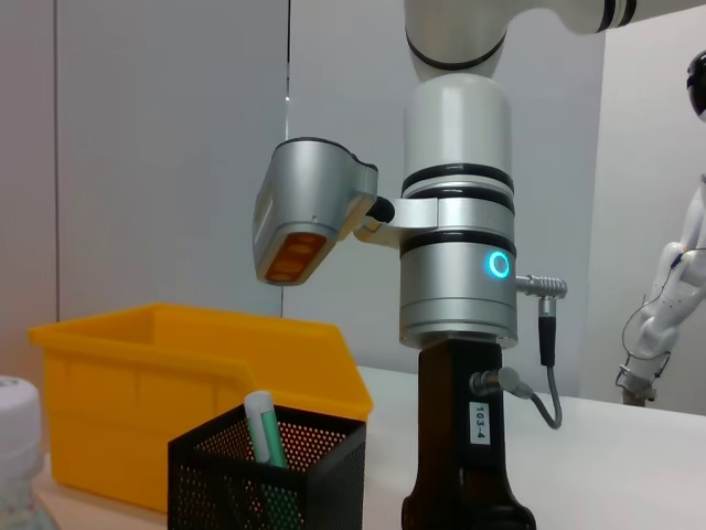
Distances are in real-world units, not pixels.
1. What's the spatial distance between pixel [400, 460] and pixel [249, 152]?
43.2 cm.
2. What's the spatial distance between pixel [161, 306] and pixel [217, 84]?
28.4 cm.
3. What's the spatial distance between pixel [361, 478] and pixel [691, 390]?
244.5 cm.
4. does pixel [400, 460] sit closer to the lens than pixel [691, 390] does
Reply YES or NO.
YES.
